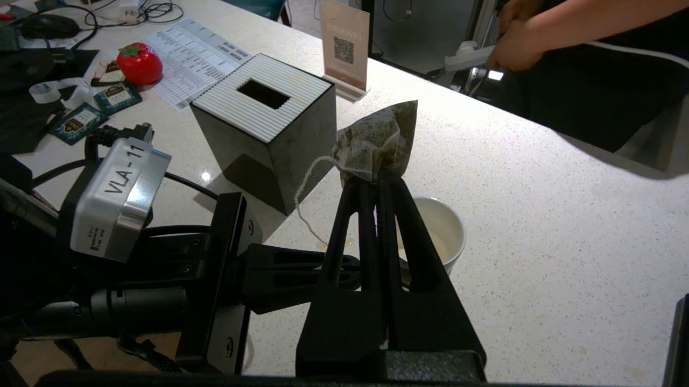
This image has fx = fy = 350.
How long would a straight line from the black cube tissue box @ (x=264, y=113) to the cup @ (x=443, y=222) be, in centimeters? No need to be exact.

25

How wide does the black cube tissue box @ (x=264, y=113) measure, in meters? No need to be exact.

0.17

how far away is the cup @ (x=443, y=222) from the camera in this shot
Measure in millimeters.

404

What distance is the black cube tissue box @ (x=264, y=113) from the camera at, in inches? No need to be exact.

16

